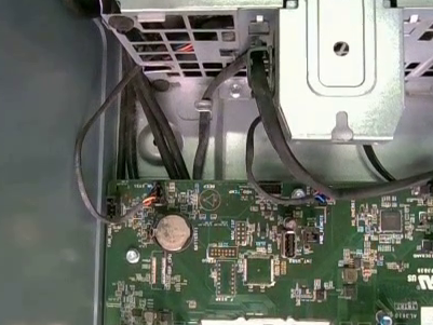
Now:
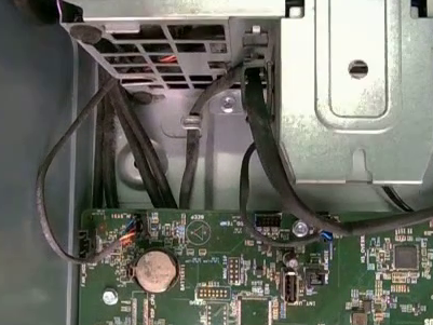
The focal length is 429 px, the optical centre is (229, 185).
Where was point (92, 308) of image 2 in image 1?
[116, 265]
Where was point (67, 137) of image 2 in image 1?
[99, 115]
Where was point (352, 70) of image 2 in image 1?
[336, 50]
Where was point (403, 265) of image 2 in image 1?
[388, 227]
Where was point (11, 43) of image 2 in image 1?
[58, 32]
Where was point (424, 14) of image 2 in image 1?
[395, 5]
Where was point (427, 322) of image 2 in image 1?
[409, 277]
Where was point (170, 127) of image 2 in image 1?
[184, 111]
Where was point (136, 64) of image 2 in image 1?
[159, 52]
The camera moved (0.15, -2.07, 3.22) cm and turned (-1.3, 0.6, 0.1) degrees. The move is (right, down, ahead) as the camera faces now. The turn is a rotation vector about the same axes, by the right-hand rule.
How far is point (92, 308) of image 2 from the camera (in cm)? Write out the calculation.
In image 1: (116, 265)
Lens distortion: small
With the camera's turn undone = (116, 265) rotated by (1.3, -0.6, -0.1) degrees = (112, 255)
Disparity in y = 255 − 308 = -53 px
Pixels from centre = 255 − 185 = 70 px
Depth = (focal length × move down − pixels from centre × move ahead) ÷ disparity = (429 × (-2.07) − 70 × 3.22) ÷ (-53) = (-888.03 − 225.4) ÷ (-53) = -1113.43 ÷ (-53) = 21.0 cm
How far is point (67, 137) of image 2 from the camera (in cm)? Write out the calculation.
In image 1: (99, 115)
Lens distortion: small
With the camera's turn undone = (99, 115) rotated by (1.3, -0.6, -0.1) degrees = (93, 105)
Disparity in y = 105 − 137 = -32 px
Pixels from centre = 105 − 185 = -80 px
Depth = (focal length × move down − pixels from centre × move ahead) ÷ disparity = (429 × (-2.07) − (-80) × 3.22) ÷ (-32) = (-888.03 − (-257.6)) ÷ (-32) = -630.43 ÷ (-32) = 19.7 cm
